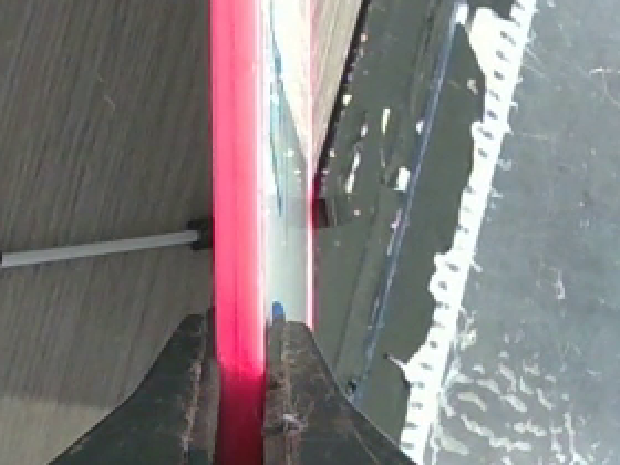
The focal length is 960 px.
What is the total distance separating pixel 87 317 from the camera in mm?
374

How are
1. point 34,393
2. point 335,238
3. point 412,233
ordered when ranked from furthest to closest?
point 412,233 > point 335,238 > point 34,393

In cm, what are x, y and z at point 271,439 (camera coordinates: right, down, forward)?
(-0.4, 2.1, 9.6)

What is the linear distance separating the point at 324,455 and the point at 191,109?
0.320 meters

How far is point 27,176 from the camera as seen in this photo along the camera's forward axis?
349 mm

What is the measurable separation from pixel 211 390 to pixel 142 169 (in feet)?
0.929

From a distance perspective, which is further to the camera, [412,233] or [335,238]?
[412,233]

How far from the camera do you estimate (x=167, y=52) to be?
1.264ft

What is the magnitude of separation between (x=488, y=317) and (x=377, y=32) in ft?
0.610

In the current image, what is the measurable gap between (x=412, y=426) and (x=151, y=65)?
0.833ft

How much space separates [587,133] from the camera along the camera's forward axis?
615 millimetres

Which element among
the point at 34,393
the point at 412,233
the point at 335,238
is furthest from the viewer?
the point at 412,233

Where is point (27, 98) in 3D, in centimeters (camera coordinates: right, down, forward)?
(-10.4, -4.9, 34.5)

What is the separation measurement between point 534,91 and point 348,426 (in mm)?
496

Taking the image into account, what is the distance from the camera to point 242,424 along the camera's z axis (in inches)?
3.88

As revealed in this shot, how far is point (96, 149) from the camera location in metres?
0.368

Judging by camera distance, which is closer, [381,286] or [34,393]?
[34,393]

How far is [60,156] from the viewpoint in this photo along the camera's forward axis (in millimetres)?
357

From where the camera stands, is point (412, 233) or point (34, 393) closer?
point (34, 393)

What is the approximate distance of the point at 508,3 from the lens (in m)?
0.539

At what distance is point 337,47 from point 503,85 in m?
0.133

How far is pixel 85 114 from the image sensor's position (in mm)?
363

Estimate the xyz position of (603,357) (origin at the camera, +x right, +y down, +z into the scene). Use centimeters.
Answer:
(19.8, 8.5, 66.4)
